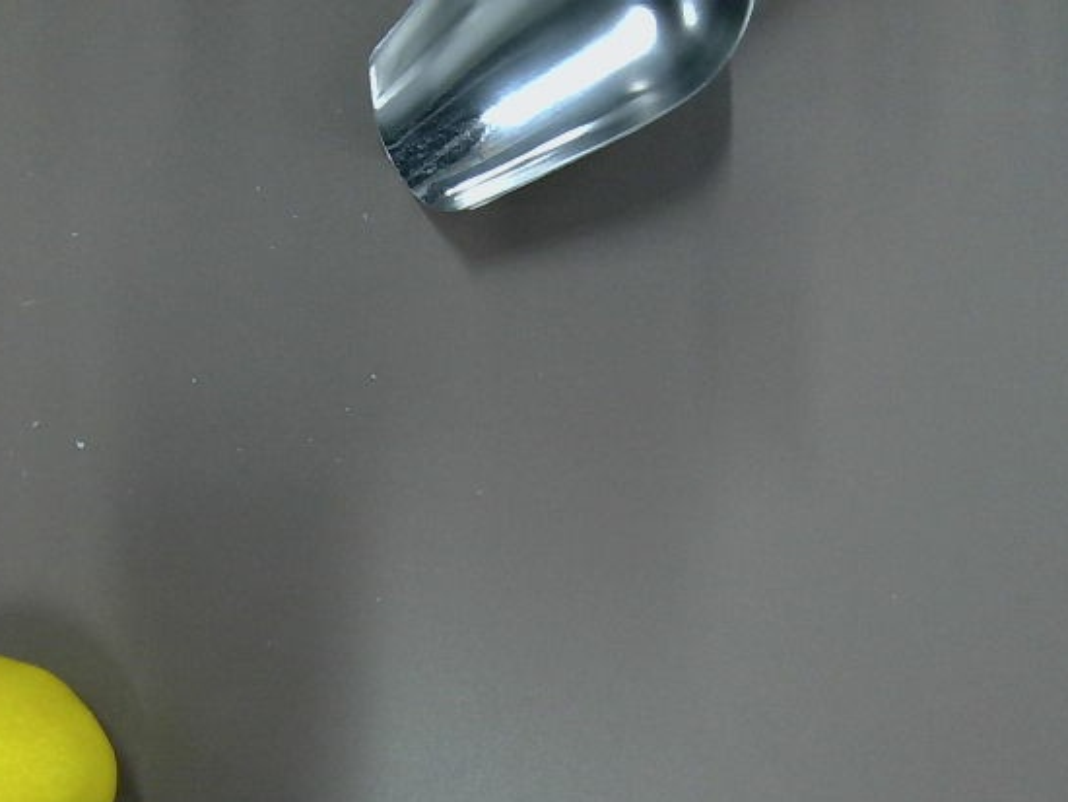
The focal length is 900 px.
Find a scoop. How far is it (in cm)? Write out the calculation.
Location: (550, 88)
Endpoints: (371, 106), (680, 106)
Size in pixels = 680 − 371 = 309 px
Actual size ≈ 11.3 cm
Distance from the camera = focal length × actual size ÷ size in pixels = 900 × 11.3 ÷ 309 = 32.9 cm
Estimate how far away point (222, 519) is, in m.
0.35
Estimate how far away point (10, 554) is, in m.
0.35
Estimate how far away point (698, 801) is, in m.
0.34
